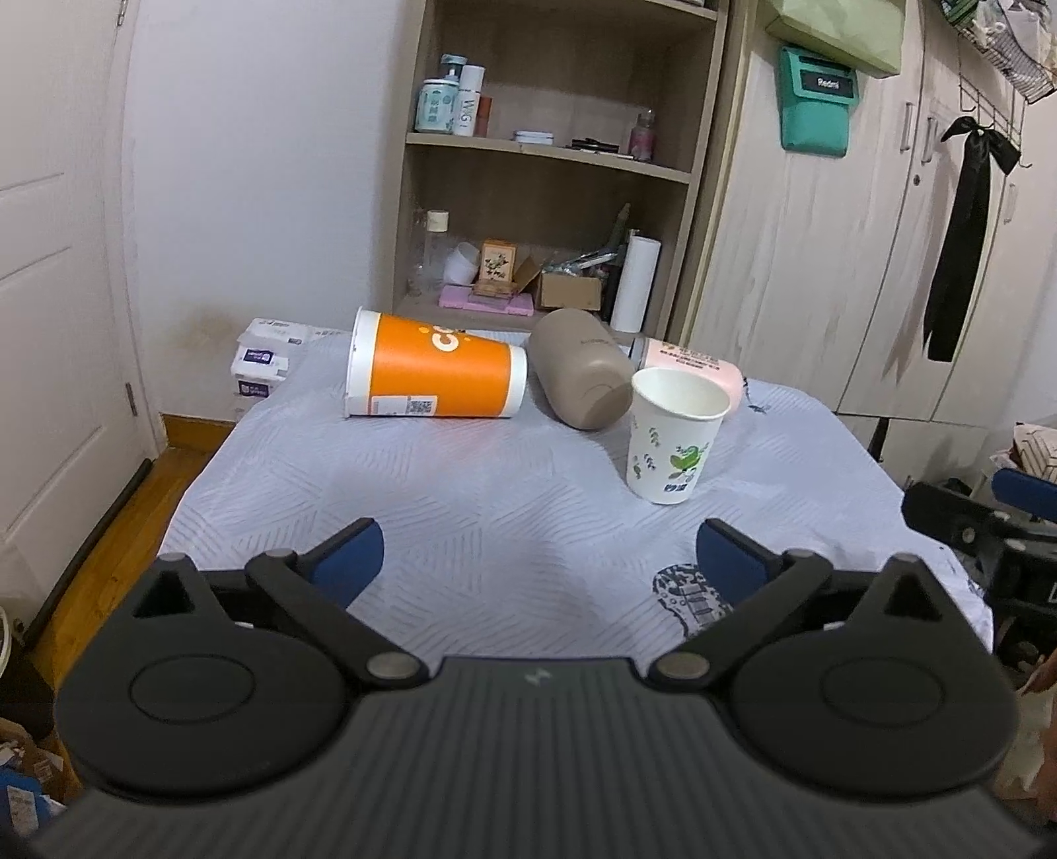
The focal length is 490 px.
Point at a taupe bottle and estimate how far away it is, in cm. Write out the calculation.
Location: (581, 368)
Edge pixels: (545, 394), (616, 343)
Span in the image = sqrt((616 - 545)**2 + (394 - 343)**2) = 87 px
Actual span ~ 7.3 cm
Depth = focal length * actual span / span in the image = 490 * 7.3 / 87 = 41.1 cm
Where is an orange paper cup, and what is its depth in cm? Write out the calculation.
Location: (413, 368)
Edge pixels: (349, 361), (525, 388)
Span in the image = sqrt((525 - 349)**2 + (388 - 361)**2) = 178 px
Actual span ~ 13.8 cm
Depth = focal length * actual span / span in the image = 490 * 13.8 / 178 = 38.0 cm
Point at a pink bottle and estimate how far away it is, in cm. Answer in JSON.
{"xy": [647, 353], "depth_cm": 45.2}
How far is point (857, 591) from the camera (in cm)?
7.8
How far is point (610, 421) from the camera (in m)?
0.415
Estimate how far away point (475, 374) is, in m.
0.378
